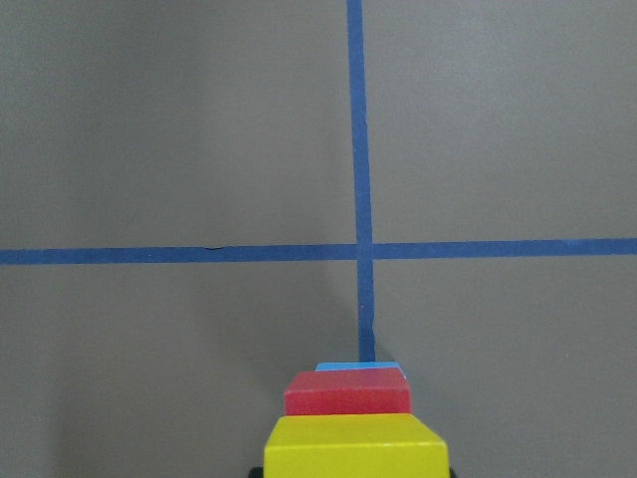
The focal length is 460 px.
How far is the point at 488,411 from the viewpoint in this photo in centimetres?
27.6

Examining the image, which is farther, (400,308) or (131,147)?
(131,147)

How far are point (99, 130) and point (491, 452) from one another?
0.320 m

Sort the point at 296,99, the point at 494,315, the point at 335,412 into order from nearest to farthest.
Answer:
the point at 335,412 < the point at 494,315 < the point at 296,99

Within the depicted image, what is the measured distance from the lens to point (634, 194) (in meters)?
0.284

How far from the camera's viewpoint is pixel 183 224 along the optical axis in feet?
0.978

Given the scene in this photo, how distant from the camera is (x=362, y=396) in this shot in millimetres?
188

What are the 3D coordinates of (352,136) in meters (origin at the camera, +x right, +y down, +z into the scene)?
(0.022, -0.067, 0.298)

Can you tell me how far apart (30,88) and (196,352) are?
0.213m

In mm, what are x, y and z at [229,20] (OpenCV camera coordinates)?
(-60, -148, 311)

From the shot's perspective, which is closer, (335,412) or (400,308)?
(335,412)

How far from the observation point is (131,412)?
28.7 cm

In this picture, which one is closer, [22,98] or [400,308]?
[400,308]

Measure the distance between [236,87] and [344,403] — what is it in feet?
0.706

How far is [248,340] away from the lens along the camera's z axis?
28.8cm

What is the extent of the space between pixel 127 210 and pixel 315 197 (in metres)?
0.122

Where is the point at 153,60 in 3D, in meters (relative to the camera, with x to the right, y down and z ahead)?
(-0.111, -0.122, 0.311)

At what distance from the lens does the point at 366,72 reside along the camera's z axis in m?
0.302

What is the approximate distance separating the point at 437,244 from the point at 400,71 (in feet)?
0.378

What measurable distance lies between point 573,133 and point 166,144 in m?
0.261

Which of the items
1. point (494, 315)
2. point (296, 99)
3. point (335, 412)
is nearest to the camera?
point (335, 412)

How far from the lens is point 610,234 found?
0.282 meters

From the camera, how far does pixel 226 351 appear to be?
0.945 ft
